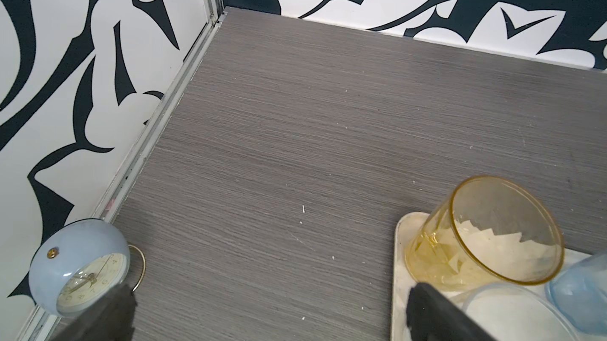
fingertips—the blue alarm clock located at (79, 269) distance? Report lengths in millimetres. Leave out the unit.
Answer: 258
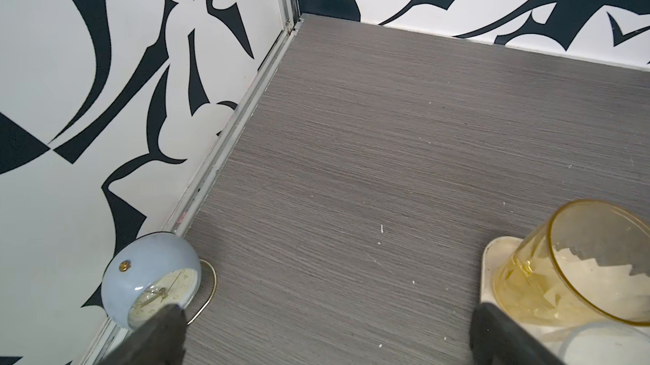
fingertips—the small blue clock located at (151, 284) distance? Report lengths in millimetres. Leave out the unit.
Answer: 247
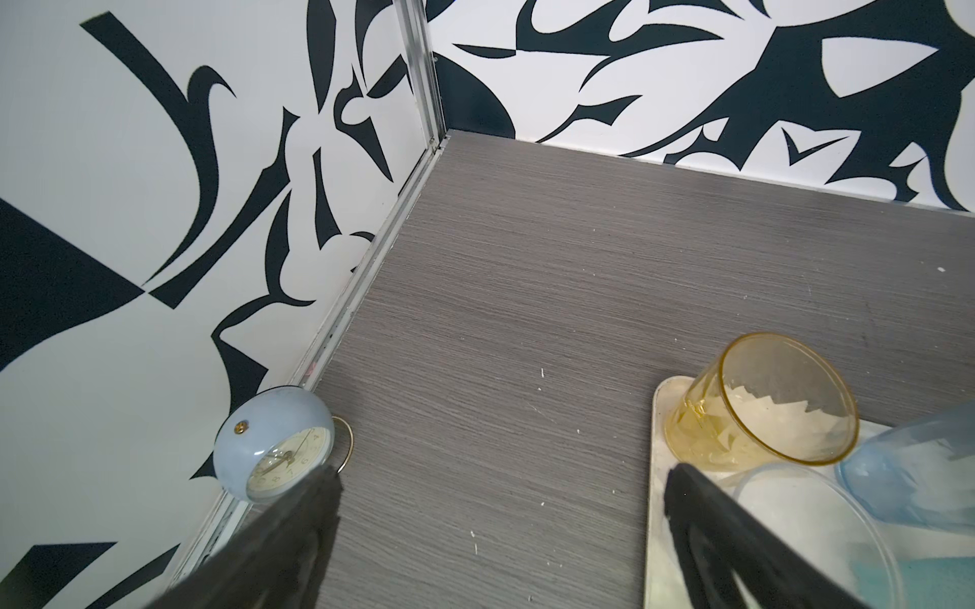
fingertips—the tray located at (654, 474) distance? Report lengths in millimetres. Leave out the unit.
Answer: 292
